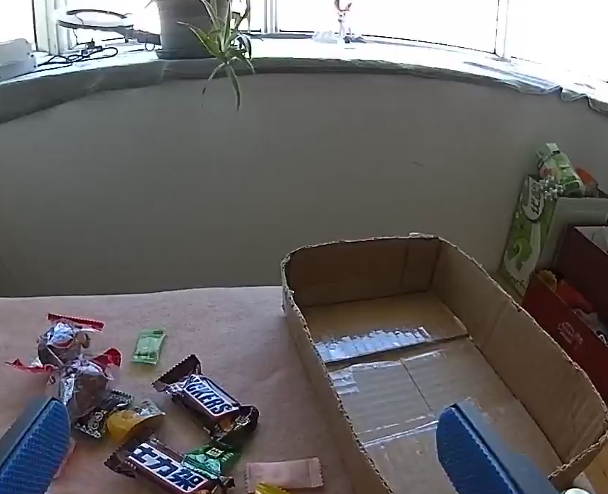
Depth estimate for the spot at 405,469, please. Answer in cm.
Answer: 26.5 cm
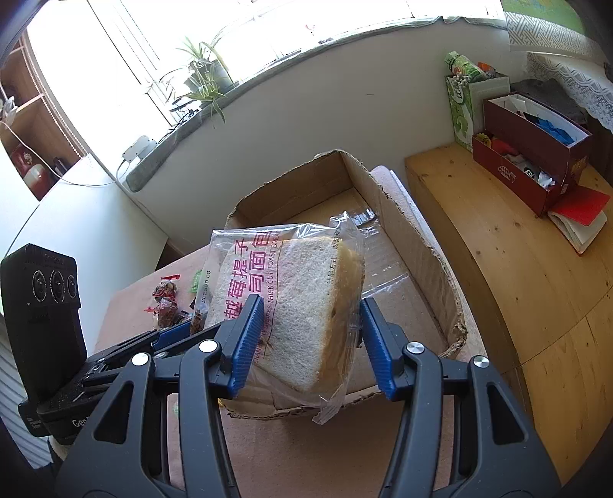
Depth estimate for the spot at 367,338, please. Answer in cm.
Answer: 9.4 cm
